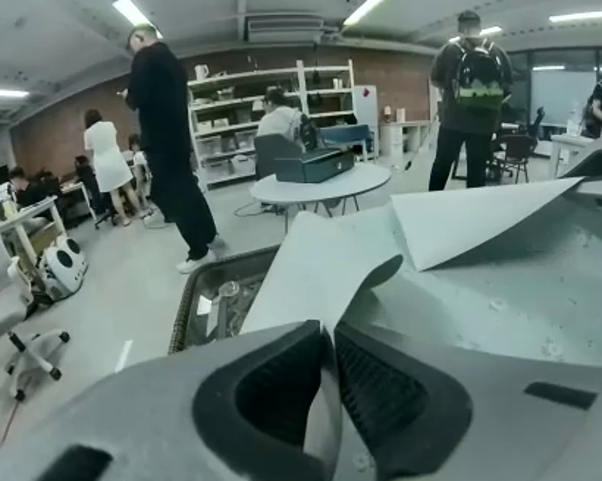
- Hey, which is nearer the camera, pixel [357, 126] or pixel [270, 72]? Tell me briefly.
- Pixel [357, 126] is closest.
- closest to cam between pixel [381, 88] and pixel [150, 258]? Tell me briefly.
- The closer one is pixel [150, 258].
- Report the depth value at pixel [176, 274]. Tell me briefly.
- That's 1.61 m.
